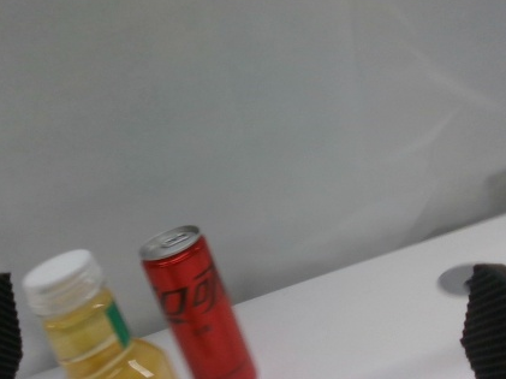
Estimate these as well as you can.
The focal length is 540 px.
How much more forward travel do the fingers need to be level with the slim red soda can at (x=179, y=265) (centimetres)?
About 27.1cm along the axis.

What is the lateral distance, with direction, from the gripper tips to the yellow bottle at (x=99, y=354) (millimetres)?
Close to 74mm to the left.

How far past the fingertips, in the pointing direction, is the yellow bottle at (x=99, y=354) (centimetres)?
Approx. 13.9cm.

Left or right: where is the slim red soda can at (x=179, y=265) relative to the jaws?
For the slim red soda can at (x=179, y=265), it's left.

